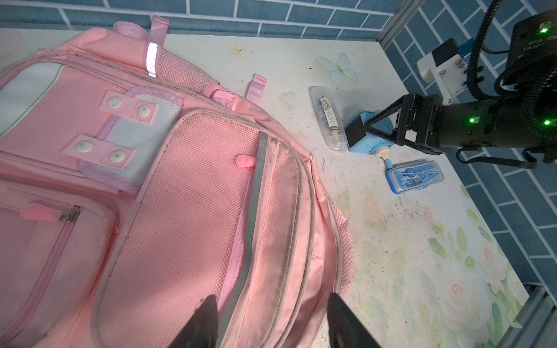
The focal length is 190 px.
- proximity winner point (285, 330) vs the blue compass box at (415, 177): point (285, 330)
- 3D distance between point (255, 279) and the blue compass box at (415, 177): 41.1cm
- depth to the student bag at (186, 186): 20.1cm
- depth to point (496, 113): 22.3cm
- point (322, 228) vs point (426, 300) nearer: point (322, 228)
